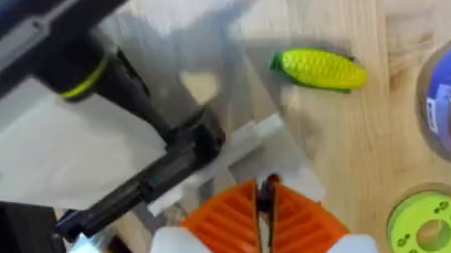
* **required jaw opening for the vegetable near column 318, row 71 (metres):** 0.034
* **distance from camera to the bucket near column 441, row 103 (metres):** 0.342
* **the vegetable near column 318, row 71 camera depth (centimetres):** 36.2
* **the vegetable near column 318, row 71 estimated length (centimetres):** 8.9
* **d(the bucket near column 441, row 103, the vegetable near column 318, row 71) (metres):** 0.108
